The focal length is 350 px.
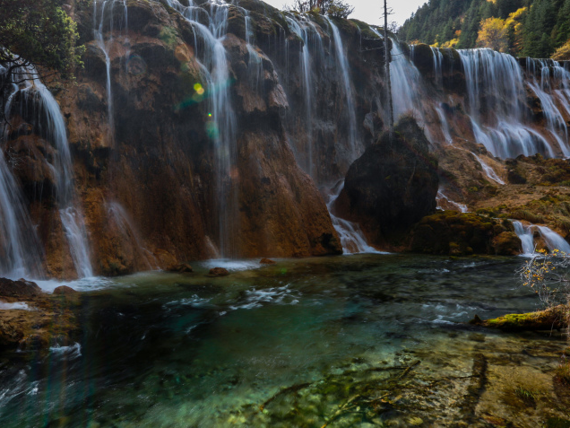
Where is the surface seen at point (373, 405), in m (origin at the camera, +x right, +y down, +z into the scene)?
(1.09, 2.43, 4.77)

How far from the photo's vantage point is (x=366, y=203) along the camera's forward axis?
22.6m

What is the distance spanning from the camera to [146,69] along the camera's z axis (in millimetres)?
16642

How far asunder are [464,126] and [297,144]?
20433mm

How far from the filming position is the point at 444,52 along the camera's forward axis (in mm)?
38858

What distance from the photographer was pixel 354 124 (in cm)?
2974

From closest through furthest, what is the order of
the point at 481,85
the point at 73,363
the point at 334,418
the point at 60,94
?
the point at 334,418 < the point at 73,363 < the point at 60,94 < the point at 481,85

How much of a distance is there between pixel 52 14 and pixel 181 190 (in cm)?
1114

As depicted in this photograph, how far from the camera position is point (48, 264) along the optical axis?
1199 cm

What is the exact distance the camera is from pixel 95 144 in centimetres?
1478

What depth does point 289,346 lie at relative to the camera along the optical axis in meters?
6.98

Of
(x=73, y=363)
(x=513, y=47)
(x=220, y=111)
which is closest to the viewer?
(x=73, y=363)

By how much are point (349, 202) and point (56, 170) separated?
1698cm

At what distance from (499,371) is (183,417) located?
4572mm

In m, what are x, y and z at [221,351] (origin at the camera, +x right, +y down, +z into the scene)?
(-1.25, 2.59, 6.73)

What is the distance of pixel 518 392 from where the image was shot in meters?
4.98

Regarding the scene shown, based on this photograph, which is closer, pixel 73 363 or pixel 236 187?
pixel 73 363

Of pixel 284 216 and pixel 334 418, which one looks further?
pixel 284 216

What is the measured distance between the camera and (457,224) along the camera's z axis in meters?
20.5

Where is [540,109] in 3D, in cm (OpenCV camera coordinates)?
(2707, -1137, 4055)

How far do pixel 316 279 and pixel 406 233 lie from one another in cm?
1022

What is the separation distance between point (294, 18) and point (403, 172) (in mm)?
14531

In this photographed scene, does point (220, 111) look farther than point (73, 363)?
Yes
